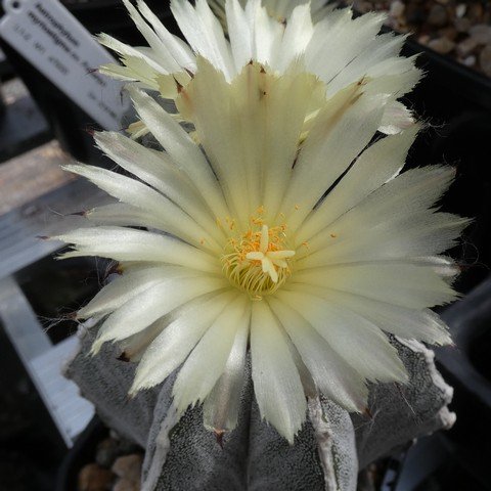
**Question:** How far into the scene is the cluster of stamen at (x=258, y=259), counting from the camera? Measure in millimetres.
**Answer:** 142 millimetres

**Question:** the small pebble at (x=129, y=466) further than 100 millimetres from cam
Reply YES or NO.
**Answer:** YES

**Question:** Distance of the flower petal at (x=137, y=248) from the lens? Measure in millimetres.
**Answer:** 132 millimetres

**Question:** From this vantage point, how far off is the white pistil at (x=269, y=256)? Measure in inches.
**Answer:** 6 inches

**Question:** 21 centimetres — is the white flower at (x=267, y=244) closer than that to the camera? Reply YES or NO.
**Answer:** YES

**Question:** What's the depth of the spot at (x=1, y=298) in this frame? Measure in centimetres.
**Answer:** 28 centimetres

